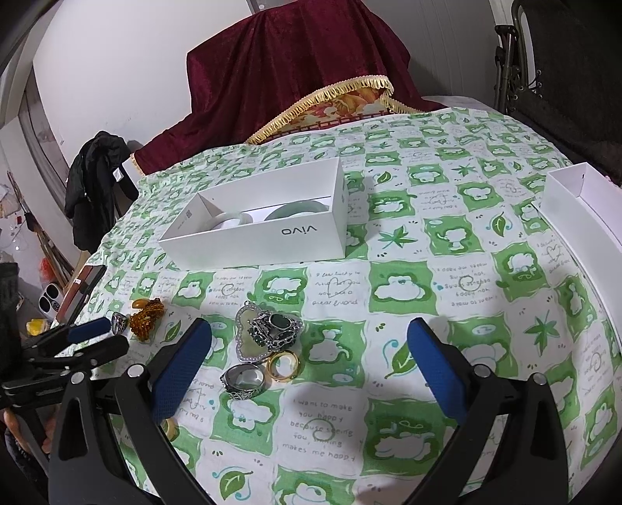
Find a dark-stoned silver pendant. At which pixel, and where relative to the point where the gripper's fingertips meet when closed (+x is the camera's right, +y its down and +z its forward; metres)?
(274, 328), offset (-0.024, 0.012, 0.019)

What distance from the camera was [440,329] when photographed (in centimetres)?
12.2

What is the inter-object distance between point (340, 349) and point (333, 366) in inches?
0.44

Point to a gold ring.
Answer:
[282,364]

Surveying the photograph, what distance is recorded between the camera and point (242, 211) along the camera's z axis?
0.287 meters

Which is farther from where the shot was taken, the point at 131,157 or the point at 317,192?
the point at 131,157

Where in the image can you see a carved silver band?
(243, 382)

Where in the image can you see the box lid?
[583, 205]

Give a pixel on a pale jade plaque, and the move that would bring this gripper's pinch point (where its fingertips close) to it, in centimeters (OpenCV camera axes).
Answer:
(248,349), offset (-4.1, 2.8, 1.8)

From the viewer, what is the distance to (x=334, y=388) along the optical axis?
0.118 meters

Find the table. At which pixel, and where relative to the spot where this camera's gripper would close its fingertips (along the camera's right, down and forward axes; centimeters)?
[485, 241], offset (13.7, -4.6, 2.1)

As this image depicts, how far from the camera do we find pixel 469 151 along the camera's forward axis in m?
0.240

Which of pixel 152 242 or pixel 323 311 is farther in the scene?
pixel 152 242

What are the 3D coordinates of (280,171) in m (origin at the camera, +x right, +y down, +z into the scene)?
(-0.031, -0.087, 0.240)

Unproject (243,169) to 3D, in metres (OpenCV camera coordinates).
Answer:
(-0.117, -0.153, 0.400)

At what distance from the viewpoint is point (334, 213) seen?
6.40 inches

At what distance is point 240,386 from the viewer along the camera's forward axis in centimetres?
13.2

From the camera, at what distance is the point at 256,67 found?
37.0cm

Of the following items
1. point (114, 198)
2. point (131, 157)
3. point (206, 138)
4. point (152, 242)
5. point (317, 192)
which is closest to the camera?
point (317, 192)

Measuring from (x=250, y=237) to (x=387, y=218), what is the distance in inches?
4.67

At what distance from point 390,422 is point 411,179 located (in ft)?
0.742

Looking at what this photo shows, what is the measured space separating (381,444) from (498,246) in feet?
0.524

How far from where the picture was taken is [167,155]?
1.673 feet
